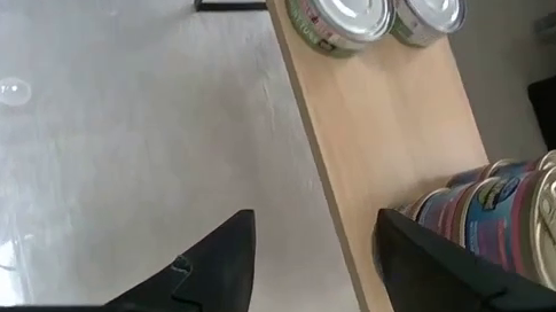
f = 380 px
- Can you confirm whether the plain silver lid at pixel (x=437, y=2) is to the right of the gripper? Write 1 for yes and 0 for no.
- 1
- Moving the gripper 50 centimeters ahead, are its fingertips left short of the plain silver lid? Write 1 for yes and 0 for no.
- 0
